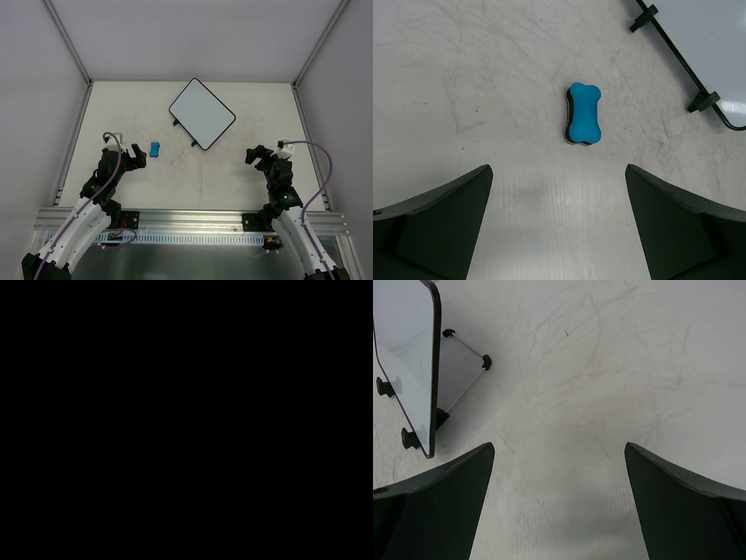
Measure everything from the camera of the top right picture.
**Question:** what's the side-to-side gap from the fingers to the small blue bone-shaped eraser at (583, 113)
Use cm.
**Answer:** right 2.7

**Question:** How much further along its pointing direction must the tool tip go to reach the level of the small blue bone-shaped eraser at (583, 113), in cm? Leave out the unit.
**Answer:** 11.0

